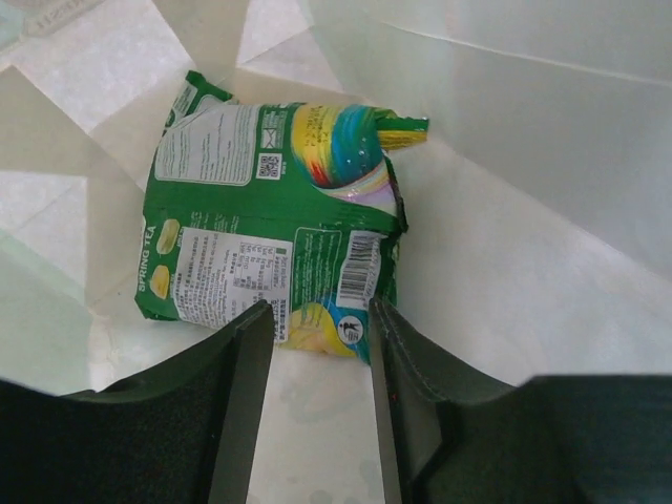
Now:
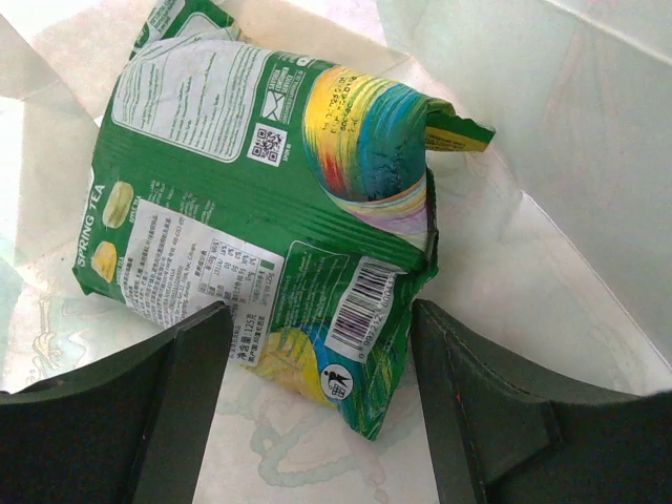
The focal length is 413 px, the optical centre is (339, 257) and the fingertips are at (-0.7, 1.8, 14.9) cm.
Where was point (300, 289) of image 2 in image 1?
[308, 268]
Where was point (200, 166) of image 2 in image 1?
[224, 193]
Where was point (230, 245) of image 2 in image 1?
[253, 243]
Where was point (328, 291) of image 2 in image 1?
[330, 265]
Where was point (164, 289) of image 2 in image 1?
[207, 291]
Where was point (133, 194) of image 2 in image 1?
[179, 226]
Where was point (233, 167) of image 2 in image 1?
[248, 187]
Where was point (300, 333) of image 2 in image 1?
[316, 304]
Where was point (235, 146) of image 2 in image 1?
[247, 173]
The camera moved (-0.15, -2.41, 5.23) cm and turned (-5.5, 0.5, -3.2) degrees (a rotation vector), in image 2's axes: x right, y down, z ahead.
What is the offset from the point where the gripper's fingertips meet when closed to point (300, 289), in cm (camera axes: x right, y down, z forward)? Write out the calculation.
Same point in image 1: (308, 268)
Lens distortion: small
Corrected for the turn = (308, 268) rotated by (5.5, -0.5, 3.2) degrees = (305, 226)
Parallax in y = 226 − 289 = -63 px
Pixels from centre = 226 − 257 = -31 px
Depth = (focal length × move down − pixels from centre × move ahead) ÷ parallax = (413 × (-2.41) − (-31) × 5.23) ÷ (-63) = (-995.33 − (-162.13)) ÷ (-63) = -833.2 ÷ (-63) = 13.2 cm
Right of the camera = (x − centre x) × depth ÷ focal length = (300 − 339) × 13.2 ÷ 413 = -1.2 cm
Down from the camera = (y − centre y) × depth ÷ focal length = (289 − 257) × 13.2 ÷ 413 = 1.0 cm
From the fingertips = (right, down, depth) − fingertips = (-1.2, 1.0, 13.2) − (-0.7, 1.8, 14.9) = (-0.5, -0.8, -1.7) cm
Is that point where the fingertips would close? no
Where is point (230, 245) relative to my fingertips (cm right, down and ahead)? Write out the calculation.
Same point in image 1: (253, 243)
Lens distortion: small
Corrected for the turn = (253, 243) rotated by (5.5, -0.5, 3.2) degrees = (251, 198)
Parallax in y = 198 − 245 = -47 px
Pixels from centre = 198 − 257 = -59 px
Depth = (focal length × move down − pixels from centre × move ahead) ÷ parallax = (413 × (-2.41) − (-59) × 5.23) ÷ (-47) = (-995.33 − (-308.57)) ÷ (-47) = -686.76 ÷ (-47) = 14.6 cm
Right of the camera = (x − centre x) × depth ÷ focal length = (230 − 339) × 14.6 ÷ 413 = -3.9 cm
Down from the camera = (y − centre y) × depth ÷ focal length = (245 − 257) × 14.6 ÷ 413 = -0.4 cm
From the fingertips = (right, down, depth) − fingertips = (-3.9, -0.4, 14.6) − (-0.7, 1.8, 14.9) = (-3.2, -2.2, -0.3) cm
Is that point where the fingertips would close? no
